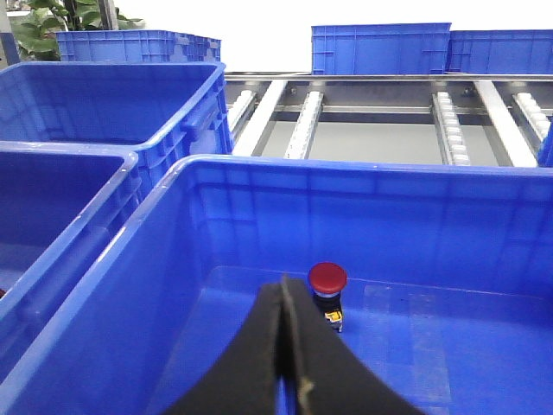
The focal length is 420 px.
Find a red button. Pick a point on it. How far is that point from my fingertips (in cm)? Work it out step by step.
Where the fingertips would meet: pixel (282, 313), depth ≈ 11.7 cm
Red button: pixel (327, 276), depth ≈ 42.0 cm
Forward = object depth − fingertip depth = 42.0 − 11.7 = 30.3 cm
Right of the fingertips ≈ 4.6 cm
Down from the fingertips ≈ 4.5 cm
Total distance = √(forward² + right² + down²) = √(30.3² + 4.6² + 4.5²) = 31.0 cm
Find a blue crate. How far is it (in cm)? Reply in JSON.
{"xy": [442, 246], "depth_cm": 45.4}
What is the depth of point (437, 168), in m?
0.411
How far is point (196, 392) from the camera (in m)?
0.068
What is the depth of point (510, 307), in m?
0.460
